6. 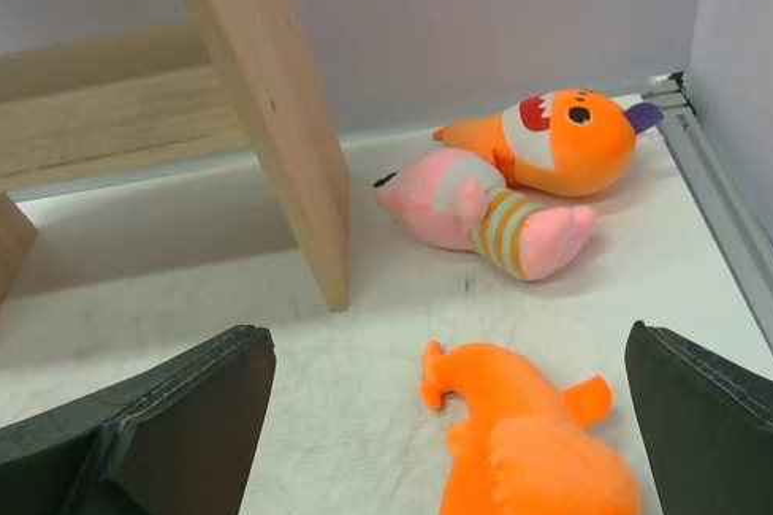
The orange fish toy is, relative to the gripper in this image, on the right.
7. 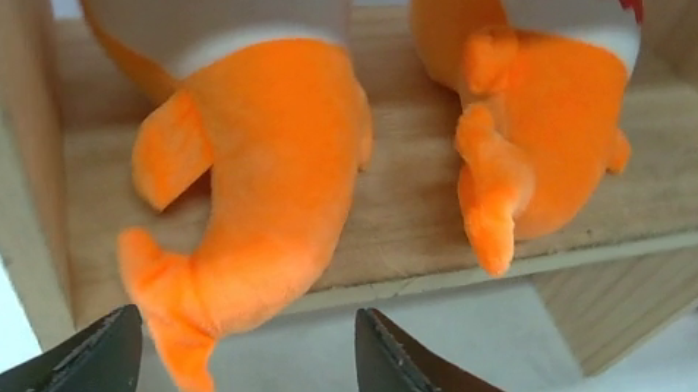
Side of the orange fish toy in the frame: right.
